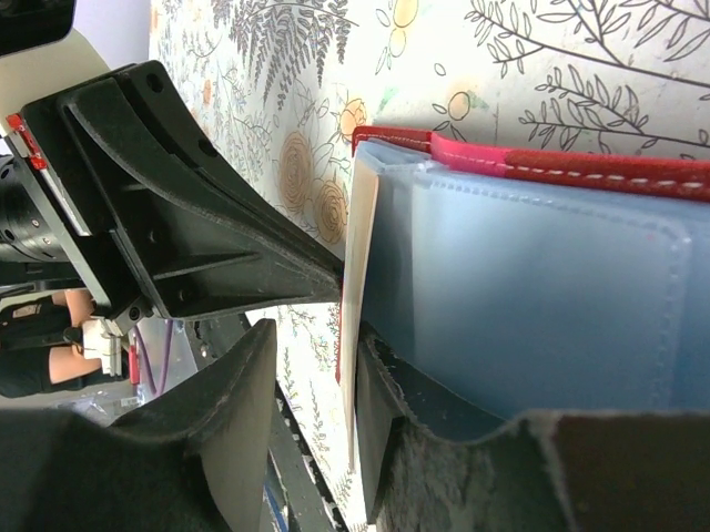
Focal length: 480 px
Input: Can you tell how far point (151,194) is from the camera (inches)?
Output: approx. 7.4 inches
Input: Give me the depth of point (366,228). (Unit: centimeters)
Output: approx. 14.5 centimeters
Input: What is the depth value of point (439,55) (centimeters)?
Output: approx. 14.4 centimeters
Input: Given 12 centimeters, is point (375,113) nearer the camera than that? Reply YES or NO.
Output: NO
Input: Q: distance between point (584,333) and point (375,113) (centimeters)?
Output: approx. 10.7 centimeters
